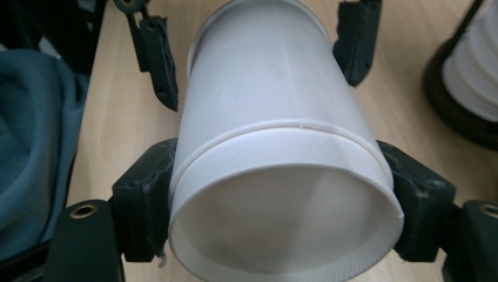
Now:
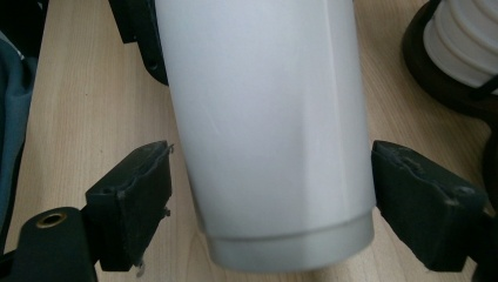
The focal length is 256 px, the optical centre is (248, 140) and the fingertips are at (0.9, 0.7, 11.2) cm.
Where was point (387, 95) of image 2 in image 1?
[406, 125]
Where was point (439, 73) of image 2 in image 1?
[458, 107]
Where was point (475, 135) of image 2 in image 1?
[493, 167]
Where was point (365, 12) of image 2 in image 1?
[388, 46]
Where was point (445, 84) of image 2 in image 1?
[464, 117]
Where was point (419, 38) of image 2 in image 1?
[439, 72]
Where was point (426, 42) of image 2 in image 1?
[446, 77]
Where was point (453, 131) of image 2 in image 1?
[471, 161]
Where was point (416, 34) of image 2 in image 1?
[436, 69]
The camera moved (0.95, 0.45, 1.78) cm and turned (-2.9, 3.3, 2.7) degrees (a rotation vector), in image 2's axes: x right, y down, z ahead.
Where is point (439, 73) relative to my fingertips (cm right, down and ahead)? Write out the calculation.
Match in image 1: (458, 107)
Lens distortion: small
With the camera's turn undone = (458, 107) rotated by (2.9, -3.3, -2.7) degrees = (434, 86)
Shift in y = 86 − 73 = 13 px
Pixels from centre = 86 − 140 = -54 px
Depth = (focal length × move down − pixels from centre × move ahead) / shift = (256 × 0.45 − (-54) × 1.78) / 13 = (115.2 − (-96.12)) / 13 = 211.32 / 13 = 16.3 cm
Right of the camera = (x − centre x) × depth / focal length = (439 − 248) × 16.3 / 256 = 12.2 cm
Down from the camera = (y − centre y) × depth / focal length = (73 − 140) × 16.3 / 256 = -4.3 cm
Offset = (right, down, depth) − fingertips = (12.2, -4.3, 16.3) − (0.9, 0.7, 11.2) = (11.3, -5.0, 5.1) cm
Would the fingertips close on that exact spot? no
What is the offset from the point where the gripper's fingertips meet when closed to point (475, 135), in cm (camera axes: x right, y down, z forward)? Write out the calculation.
Match in image 1: (493, 167)
Lens distortion: small
With the camera's turn undone = (493, 167) rotated by (2.9, -3.3, -2.7) degrees = (466, 142)
Shift in x = 466 − 475 = -9 px, too small to triangulate
Depth by eye ≈ 16.1 cm
Right of the camera = (x − centre x) × depth / focal length = (475 − 248) × 16.1 / 256 = 14.3 cm
Down from the camera = (y − centre y) × depth / focal length = (135 − 140) × 16.1 / 256 = -0.3 cm
Offset = (right, down, depth) − fingertips = (14.3, -0.3, 16.1) − (0.9, 0.7, 11.2) = (13.4, -1.0, 4.9) cm
Would the fingertips close on that exact spot? no
